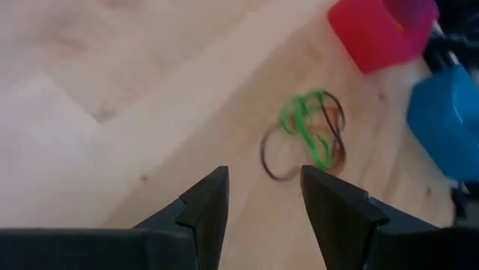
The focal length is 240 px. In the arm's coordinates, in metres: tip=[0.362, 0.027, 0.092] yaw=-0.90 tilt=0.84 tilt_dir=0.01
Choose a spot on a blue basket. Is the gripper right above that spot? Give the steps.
Blue basket: pixel (443, 112)
Going straight down, the gripper lands at: (185, 190)
Gap right in the image: about 0.364 m
Gap up in the image: about 0.122 m
Image right, in the arm's axes = (cos(yaw), sin(yaw)) = (cos(-0.90), sin(-0.90)) = (0.622, -0.783)
Image up, in the arm's axes = (-sin(yaw), cos(yaw)) = (0.783, 0.622)
Move = gap right * image right + gap up * image up = 0.364 * (0.622, -0.783) + 0.122 * (0.783, 0.622) = (0.322, -0.209) m
Goal = tip + move = (0.362, 0.027) + (0.322, -0.209) = (0.684, -0.182) m
Length of the move = sqrt(0.322^2 + (-0.209)^2) = 0.384 m
Lined up (within 0.02 m)? 0.384 >= 0.02, so no
